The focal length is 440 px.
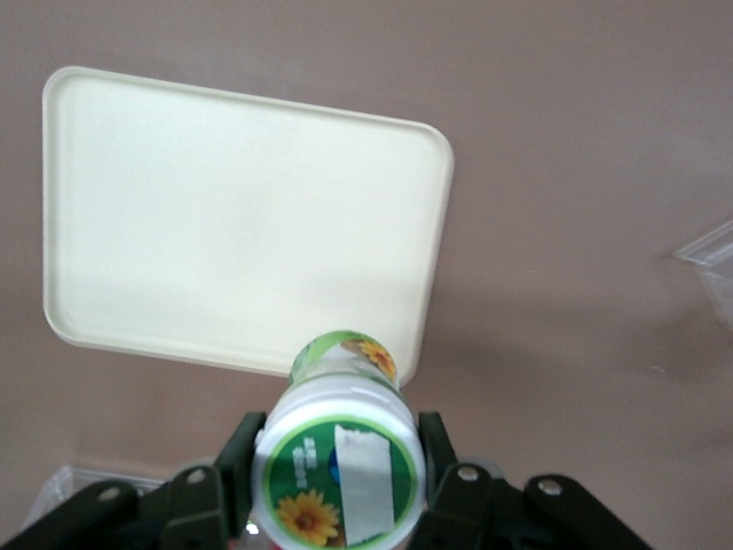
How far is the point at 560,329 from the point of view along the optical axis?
0.46m

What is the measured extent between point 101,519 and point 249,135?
0.38 metres

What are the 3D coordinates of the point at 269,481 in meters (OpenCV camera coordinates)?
(-0.030, 0.060, 0.128)

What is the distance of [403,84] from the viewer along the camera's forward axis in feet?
1.34

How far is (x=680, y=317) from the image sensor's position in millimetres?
457

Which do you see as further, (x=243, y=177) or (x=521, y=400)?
(x=521, y=400)

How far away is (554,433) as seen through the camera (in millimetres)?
487

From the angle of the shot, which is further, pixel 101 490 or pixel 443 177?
pixel 443 177

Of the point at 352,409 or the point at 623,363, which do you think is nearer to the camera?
the point at 352,409

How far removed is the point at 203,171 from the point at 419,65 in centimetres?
22.7

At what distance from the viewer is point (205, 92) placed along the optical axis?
404 mm

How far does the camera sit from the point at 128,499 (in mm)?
101

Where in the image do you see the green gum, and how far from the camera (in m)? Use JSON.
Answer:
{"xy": [339, 453], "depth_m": 0.129}

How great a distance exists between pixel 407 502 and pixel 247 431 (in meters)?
0.05

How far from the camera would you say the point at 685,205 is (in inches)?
16.99

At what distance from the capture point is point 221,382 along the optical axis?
473mm

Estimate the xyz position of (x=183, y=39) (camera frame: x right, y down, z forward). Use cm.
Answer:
(-17.1, -21.6, 39.8)

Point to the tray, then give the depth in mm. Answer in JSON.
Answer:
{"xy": [241, 218], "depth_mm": 432}

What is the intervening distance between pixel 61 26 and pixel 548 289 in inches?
20.57
